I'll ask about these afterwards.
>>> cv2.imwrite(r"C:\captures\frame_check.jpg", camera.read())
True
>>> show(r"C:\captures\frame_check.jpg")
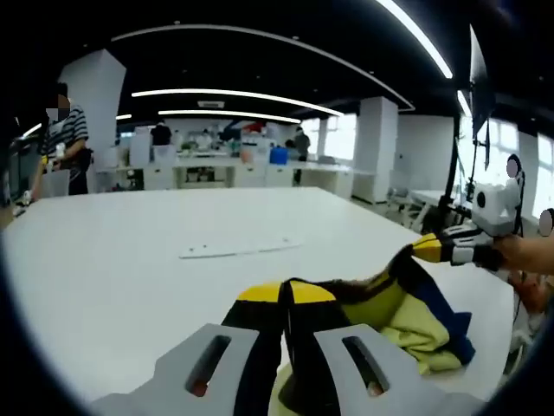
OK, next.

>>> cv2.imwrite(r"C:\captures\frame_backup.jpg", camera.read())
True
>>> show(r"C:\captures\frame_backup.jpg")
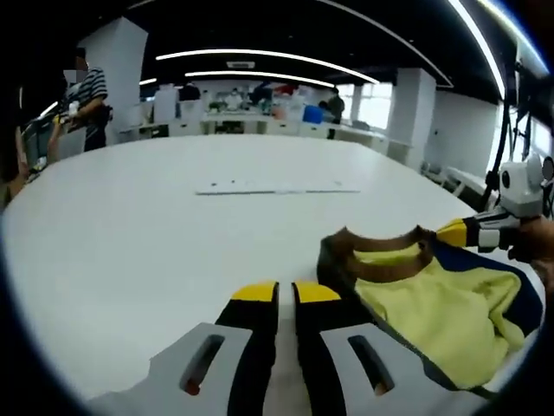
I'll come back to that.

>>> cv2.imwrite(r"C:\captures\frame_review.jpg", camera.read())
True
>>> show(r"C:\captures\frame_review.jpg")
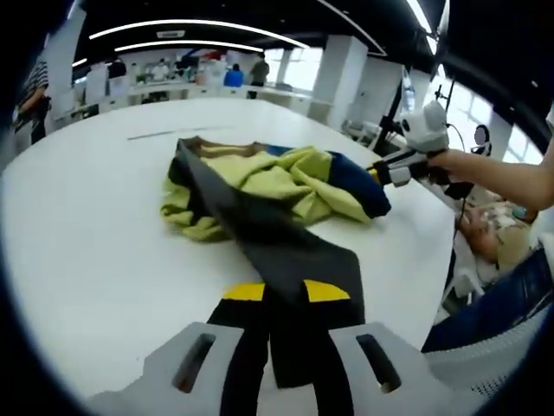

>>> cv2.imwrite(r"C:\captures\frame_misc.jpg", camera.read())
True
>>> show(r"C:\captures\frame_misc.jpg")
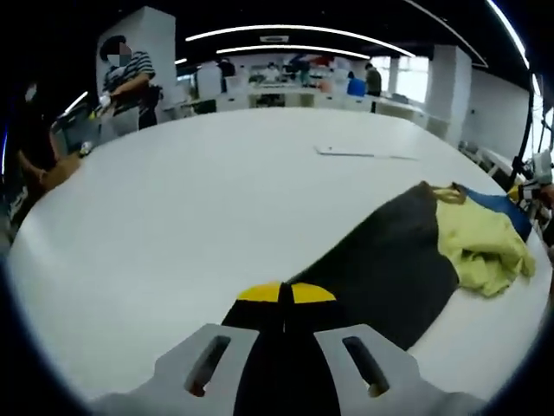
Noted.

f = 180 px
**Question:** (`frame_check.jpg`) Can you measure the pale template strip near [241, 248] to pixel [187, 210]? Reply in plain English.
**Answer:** Measured in 3D, the distance from the pale template strip near [241, 248] to pixel [187, 210] is 317 mm.

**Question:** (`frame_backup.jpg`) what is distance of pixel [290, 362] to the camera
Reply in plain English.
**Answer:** The distance between the lens and pixel [290, 362] is 84 mm.

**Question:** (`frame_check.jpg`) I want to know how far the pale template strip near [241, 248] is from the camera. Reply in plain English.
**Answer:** The pale template strip near [241, 248] lies at roughly 395 mm from the camera.

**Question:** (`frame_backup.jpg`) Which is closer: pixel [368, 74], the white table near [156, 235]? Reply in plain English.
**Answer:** Of the two, pixel [368, 74] and the white table near [156, 235], the one nearest the camera is the white table near [156, 235].

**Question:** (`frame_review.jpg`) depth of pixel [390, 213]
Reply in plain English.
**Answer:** The range from the camera to pixel [390, 213] is 275 mm.

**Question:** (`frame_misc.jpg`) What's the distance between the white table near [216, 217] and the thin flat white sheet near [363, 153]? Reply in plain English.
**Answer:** The actual distance between the white table near [216, 217] and the thin flat white sheet near [363, 153] is close to 338 mm.

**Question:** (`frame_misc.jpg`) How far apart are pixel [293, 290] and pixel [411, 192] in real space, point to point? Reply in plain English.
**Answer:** Taking depth into account, pixel [293, 290] and pixel [411, 192] are 267 mm apart.

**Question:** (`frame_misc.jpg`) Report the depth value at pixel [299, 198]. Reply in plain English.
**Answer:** The distance between the lens and pixel [299, 198] is 253 mm.

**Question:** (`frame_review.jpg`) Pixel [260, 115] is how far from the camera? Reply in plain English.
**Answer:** The distance between the lens and pixel [260, 115] is 630 mm.

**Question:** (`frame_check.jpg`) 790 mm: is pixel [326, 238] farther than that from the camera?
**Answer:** No

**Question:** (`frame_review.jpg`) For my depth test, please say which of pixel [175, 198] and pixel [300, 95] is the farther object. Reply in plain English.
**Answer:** Looking at pixel [175, 198] and pixel [300, 95], the one further back is pixel [300, 95].

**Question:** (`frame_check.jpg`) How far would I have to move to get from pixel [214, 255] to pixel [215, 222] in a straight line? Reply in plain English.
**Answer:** Measured in 3D, the distance from pixel [214, 255] to pixel [215, 222] is 178 mm.

